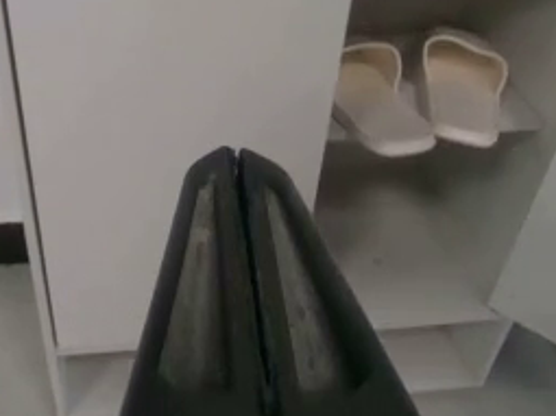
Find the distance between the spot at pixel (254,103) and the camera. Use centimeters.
Roughly 56.8 cm.

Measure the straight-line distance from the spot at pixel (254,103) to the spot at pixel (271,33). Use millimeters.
Roughly 60 mm.

